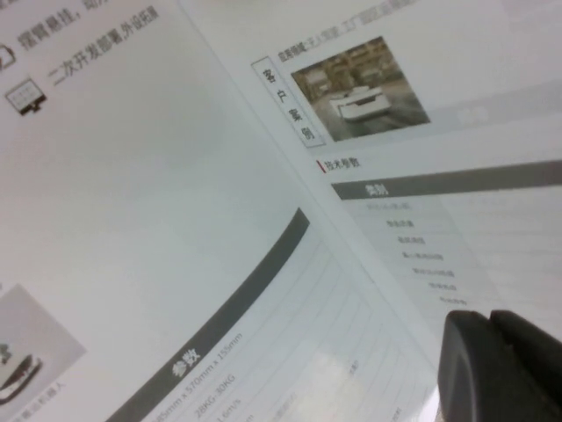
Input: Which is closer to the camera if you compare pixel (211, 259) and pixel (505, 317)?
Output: Pixel (505, 317).
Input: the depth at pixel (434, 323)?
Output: About 22.1 centimetres.
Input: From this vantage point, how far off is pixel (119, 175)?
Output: About 15.5 centimetres.
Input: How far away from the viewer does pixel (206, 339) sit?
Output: About 17.0 centimetres.
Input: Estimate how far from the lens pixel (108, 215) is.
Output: About 15.2 centimetres.
